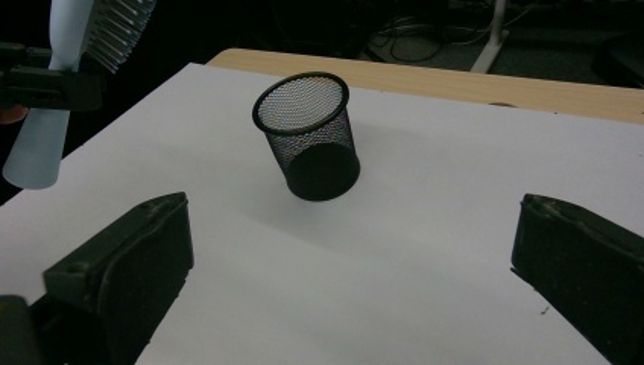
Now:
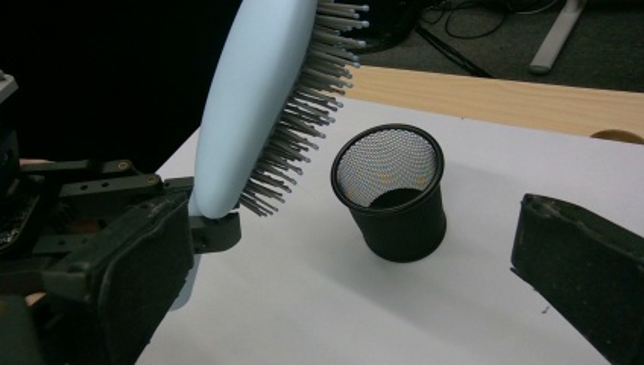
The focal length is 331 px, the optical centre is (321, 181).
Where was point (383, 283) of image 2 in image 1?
[301, 219]
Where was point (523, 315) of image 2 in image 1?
[417, 234]
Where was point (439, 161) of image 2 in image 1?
[345, 95]
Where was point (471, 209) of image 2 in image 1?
[382, 158]
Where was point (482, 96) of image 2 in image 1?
[401, 78]
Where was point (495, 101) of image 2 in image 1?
[412, 82]
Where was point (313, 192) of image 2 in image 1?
[245, 151]
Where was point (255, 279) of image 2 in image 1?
hidden
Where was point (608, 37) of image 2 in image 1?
[522, 68]
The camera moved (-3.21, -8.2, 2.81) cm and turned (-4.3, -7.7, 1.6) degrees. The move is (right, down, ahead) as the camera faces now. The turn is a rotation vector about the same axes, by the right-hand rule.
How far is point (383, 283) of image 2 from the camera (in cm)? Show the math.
Same point in image 1: (301, 219)
Lens distortion: small
Without the rotation = (301, 219) rotated by (4.3, 7.7, -1.6) degrees = (346, 194)
Shift in y = 194 - 283 = -89 px
Pixels from centre = 194 - 181 = 13 px
Depth = (focal length * move down - pixels from centre * move ahead) / shift = (331 * (-8.2) - 13 * 2.81) / (-89) = (-2714.2 - 36.53) / (-89) = -2750.73 / (-89) = 30.9 cm
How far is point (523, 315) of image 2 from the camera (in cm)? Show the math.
Same point in image 1: (417, 234)
Lens distortion: small
Without the rotation = (417, 234) rotated by (4.3, 7.7, -1.6) degrees = (468, 207)
Shift in y = 207 - 315 = -108 px
Pixels from centre = 207 - 181 = 26 px
Depth = (focal length * move down - pixels from centre * move ahead) / shift = (331 * (-8.2) - 26 * 2.81) / (-108) = (-2714.2 - 73.06) / (-108) = -2787.26 / (-108) = 25.8 cm
